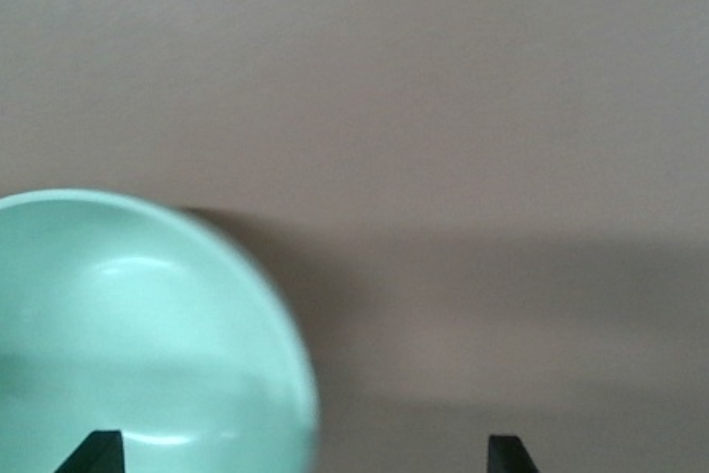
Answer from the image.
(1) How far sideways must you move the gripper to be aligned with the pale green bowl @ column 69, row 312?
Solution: left: 92 mm
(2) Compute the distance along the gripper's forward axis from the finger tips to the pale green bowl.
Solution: 65 mm
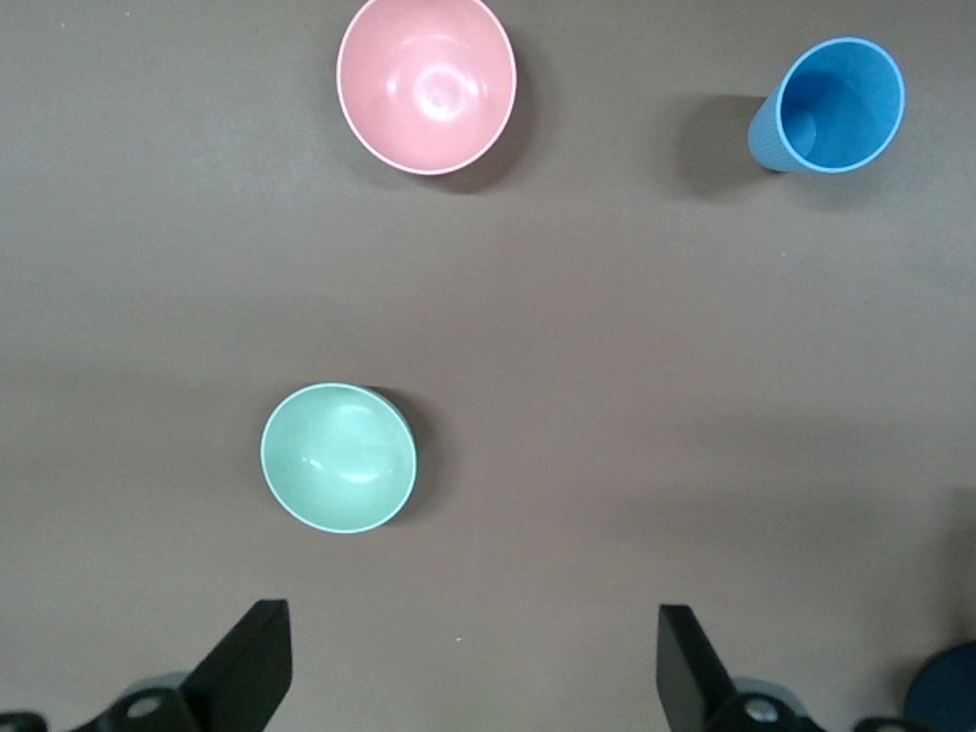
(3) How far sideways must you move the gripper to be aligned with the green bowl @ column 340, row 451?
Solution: left: 154 mm
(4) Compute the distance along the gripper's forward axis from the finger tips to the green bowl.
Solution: 417 mm
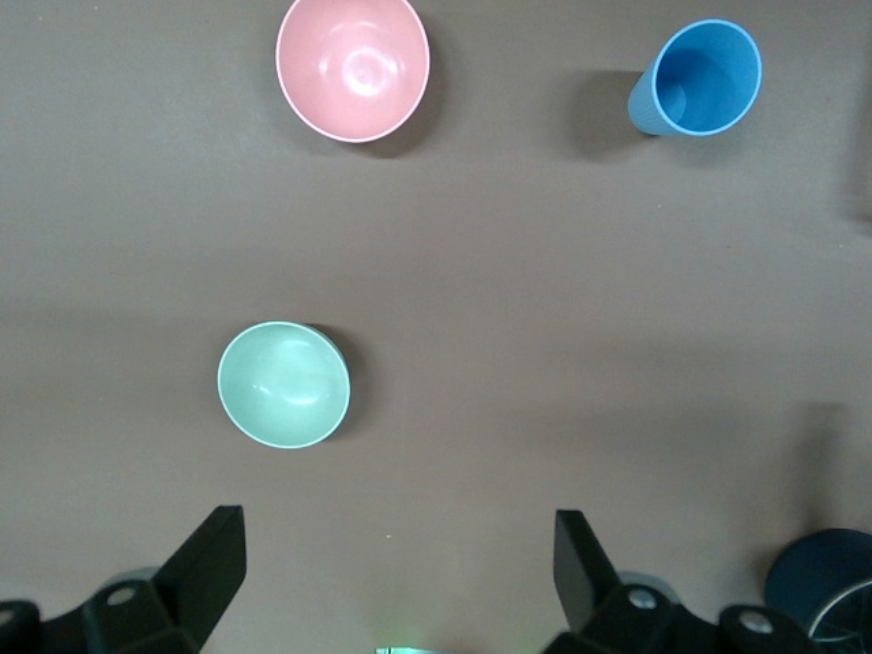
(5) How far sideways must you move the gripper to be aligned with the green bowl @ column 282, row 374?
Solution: left: 157 mm
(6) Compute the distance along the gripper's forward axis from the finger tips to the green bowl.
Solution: 413 mm
